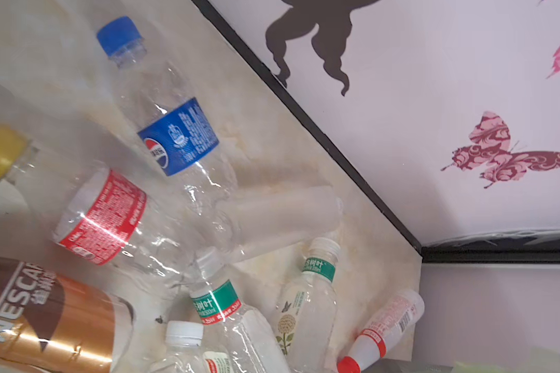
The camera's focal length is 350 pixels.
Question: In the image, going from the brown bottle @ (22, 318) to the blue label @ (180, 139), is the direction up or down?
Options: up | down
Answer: up

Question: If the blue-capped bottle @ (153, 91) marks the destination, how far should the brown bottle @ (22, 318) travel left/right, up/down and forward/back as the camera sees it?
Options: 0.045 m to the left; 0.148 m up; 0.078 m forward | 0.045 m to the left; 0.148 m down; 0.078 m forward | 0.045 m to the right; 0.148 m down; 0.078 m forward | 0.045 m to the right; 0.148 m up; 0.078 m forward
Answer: 0.045 m to the right; 0.148 m up; 0.078 m forward

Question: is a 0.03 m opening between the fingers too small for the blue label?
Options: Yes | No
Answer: Yes

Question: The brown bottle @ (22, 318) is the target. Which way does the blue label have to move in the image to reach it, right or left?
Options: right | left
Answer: left

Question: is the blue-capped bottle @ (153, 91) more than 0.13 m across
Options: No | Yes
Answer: No

